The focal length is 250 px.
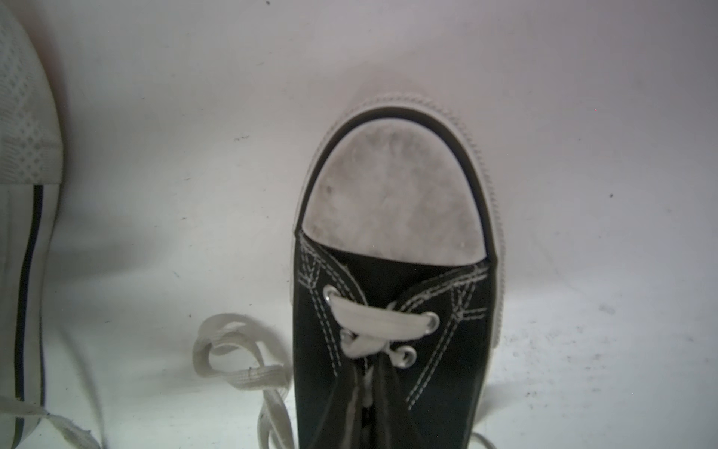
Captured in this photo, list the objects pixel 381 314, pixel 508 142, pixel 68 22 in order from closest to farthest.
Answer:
pixel 381 314
pixel 508 142
pixel 68 22

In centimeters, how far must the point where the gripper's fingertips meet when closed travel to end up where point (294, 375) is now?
3.2

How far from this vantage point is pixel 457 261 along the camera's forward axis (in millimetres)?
90

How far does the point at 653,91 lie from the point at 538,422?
5.94 inches

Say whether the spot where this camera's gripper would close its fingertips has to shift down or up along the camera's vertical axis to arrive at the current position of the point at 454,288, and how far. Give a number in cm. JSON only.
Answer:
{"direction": "up", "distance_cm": 2.9}

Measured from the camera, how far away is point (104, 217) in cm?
14.3

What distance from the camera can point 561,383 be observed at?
0.404 ft

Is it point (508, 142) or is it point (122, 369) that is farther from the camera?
point (122, 369)

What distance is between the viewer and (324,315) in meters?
0.093

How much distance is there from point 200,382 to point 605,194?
22.9cm

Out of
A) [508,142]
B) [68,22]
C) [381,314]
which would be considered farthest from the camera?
[68,22]

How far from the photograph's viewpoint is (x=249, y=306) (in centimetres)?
13.8

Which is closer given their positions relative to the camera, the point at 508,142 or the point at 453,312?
the point at 453,312

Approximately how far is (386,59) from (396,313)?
10.3 centimetres

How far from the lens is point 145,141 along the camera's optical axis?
0.135 metres

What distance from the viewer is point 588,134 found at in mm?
110

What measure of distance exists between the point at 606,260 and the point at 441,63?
0.113 metres

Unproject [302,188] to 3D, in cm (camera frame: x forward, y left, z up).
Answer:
(12.6, 2.9, 1.6)

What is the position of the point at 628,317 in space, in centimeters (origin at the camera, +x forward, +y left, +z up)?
(11.7, -12.5, -4.1)

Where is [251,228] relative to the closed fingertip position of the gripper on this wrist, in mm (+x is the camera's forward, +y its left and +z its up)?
(37, 58, 48)

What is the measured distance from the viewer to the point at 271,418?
142 mm

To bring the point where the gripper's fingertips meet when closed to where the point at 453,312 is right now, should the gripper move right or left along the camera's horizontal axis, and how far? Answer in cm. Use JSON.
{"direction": "right", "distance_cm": 3.2}

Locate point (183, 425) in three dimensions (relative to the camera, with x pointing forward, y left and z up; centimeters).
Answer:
(15.2, 10.8, -11.4)

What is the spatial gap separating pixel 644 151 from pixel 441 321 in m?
0.114

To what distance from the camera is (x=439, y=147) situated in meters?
0.091

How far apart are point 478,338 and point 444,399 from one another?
0.079 feet
